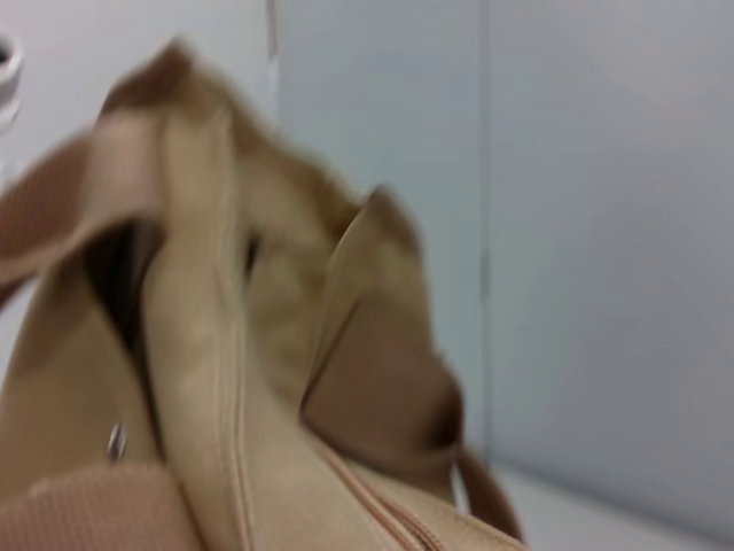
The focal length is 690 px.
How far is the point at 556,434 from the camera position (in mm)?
665

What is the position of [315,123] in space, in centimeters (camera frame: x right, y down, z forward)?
(-7.8, -20.3, 91.8)

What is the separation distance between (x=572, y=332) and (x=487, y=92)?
247 mm

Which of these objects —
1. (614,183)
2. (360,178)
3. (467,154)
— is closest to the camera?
(614,183)

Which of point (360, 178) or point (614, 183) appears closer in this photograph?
point (614, 183)

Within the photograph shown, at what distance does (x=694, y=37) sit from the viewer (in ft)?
1.682

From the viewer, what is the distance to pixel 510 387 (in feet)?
2.312

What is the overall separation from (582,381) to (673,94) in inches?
10.15

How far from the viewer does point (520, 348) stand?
2.263 feet

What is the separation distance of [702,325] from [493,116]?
0.277 metres

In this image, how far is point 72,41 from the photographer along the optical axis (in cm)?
80.9

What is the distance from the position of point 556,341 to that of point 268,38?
22.73 inches

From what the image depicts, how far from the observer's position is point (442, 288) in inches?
30.28

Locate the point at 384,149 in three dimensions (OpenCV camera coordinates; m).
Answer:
(0.012, -0.150, 0.818)

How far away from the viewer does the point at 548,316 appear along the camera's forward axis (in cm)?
65.7

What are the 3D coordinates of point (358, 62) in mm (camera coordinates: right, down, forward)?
(-20, -257, 835)

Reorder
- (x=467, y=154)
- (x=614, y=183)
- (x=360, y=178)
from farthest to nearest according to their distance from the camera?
(x=360, y=178)
(x=467, y=154)
(x=614, y=183)

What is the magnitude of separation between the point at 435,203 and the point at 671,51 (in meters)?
0.297

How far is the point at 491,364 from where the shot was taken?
0.722 m

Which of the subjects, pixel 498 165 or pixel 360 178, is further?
pixel 360 178

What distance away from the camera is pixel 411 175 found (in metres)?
0.788

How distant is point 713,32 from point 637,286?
200mm
